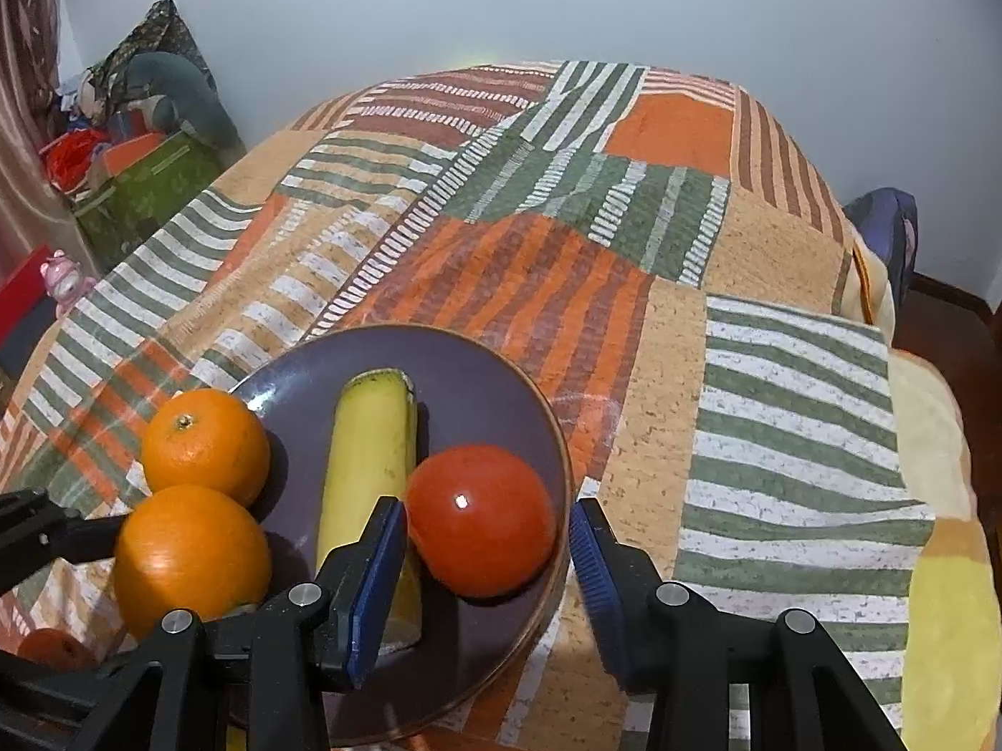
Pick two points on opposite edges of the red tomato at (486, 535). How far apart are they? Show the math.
True size ~ 4.7 cm
Edges: (453, 448), (509, 592)
Apparent size = sqrt((509 - 453)**2 + (592 - 448)**2) = 155 px
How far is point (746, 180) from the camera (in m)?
0.301
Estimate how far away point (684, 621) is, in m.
0.066
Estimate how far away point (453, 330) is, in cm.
23.1
